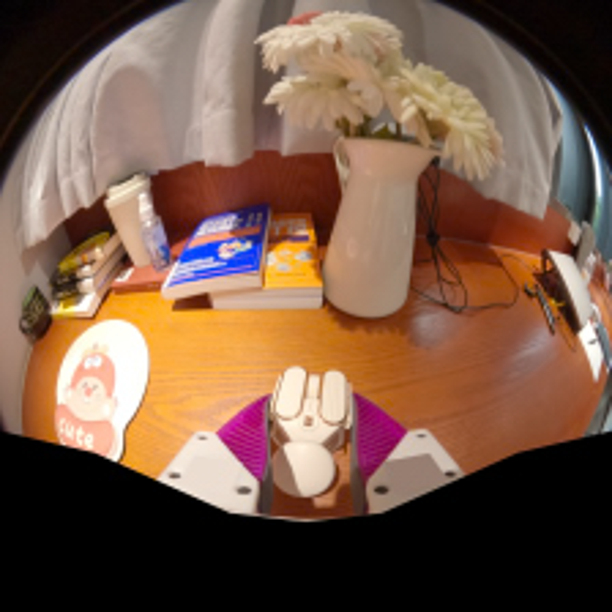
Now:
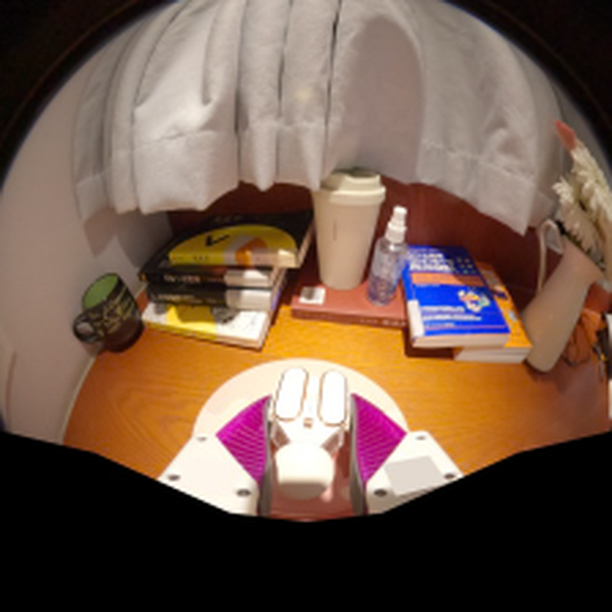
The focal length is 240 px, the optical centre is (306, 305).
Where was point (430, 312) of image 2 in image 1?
[182, 268]
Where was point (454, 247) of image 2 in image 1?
[256, 205]
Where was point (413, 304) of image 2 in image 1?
[175, 264]
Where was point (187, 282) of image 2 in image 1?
[65, 282]
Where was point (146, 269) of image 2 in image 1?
[52, 278]
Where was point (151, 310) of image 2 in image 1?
[54, 305]
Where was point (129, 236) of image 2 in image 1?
[45, 258]
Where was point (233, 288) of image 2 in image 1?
[79, 279]
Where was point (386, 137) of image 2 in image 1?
[143, 145]
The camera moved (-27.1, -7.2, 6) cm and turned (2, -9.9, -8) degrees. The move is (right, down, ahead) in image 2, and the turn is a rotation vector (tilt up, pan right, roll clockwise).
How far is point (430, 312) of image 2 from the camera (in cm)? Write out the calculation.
Same point in image 1: (182, 268)
Lens distortion: too large to triangulate
Depth ≈ 27.4 cm
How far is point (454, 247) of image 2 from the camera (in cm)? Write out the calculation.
Same point in image 1: (256, 205)
Lens distortion: too large to triangulate
Depth ≈ 37.5 cm
